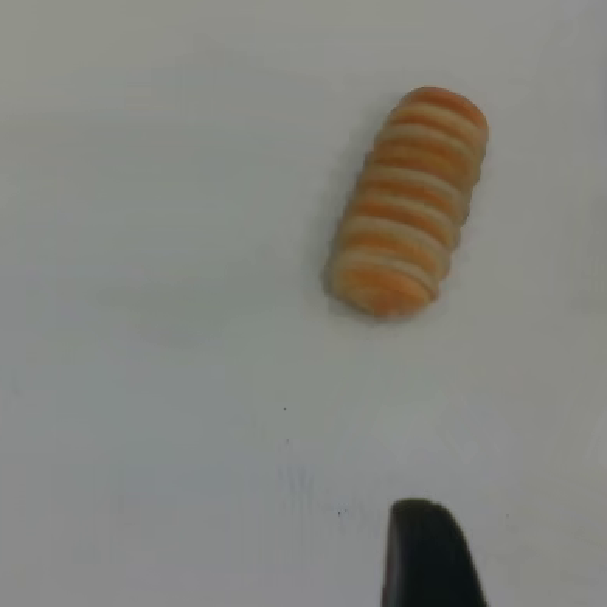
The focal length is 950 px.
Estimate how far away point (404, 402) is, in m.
0.51
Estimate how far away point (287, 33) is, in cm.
59.6
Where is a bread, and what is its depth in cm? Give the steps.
Position in the image: (409, 201)
Opposite edges: (356, 182), (463, 224)
Span in the image = sqrt((463 - 356)^2 + (224 - 182)^2) = 115 px
True span ≈ 6.3 cm
Depth = focal length * true span / span in the image = 950 * 6.3 / 115 = 52.0 cm
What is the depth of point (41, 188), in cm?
53.8
